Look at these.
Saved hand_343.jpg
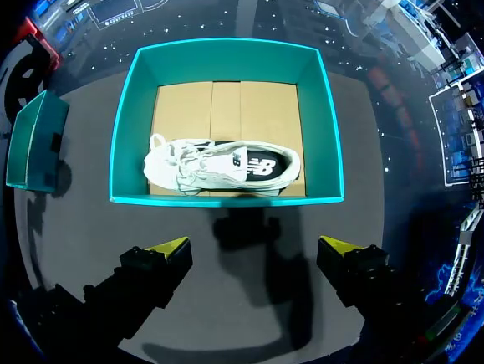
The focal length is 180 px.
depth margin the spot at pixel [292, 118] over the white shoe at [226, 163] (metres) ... 0.12
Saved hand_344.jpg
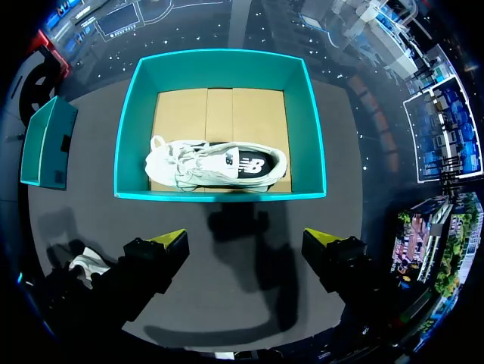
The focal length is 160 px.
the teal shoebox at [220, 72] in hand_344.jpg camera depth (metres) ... 0.32
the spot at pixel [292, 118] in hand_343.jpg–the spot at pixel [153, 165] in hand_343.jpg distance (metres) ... 0.32
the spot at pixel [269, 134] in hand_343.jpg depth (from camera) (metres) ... 0.38
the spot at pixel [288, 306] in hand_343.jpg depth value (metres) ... 0.36
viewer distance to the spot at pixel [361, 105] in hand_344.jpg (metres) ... 0.47
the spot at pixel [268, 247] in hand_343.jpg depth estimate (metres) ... 0.37
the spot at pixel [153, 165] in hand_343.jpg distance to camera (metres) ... 0.30
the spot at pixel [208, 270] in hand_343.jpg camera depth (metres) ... 0.36
